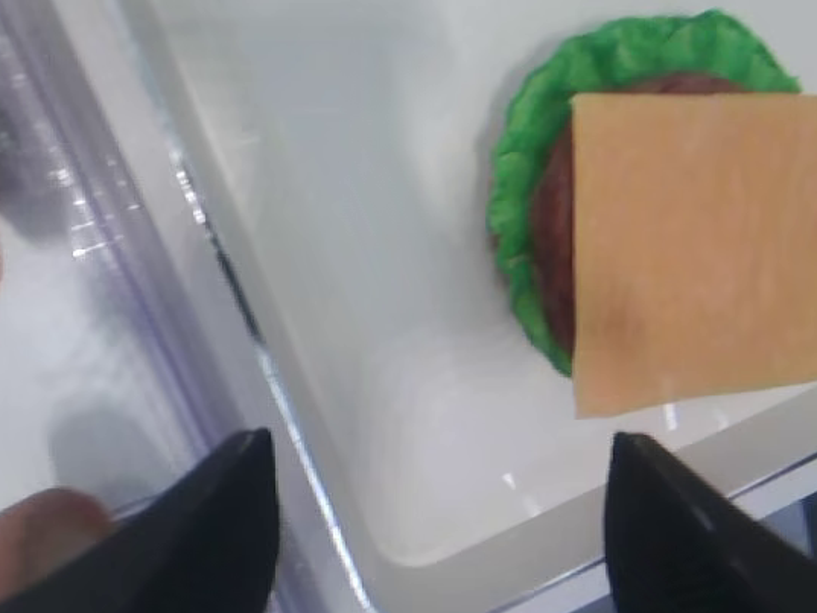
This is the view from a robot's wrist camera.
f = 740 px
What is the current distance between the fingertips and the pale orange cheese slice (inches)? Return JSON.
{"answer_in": 4.7}
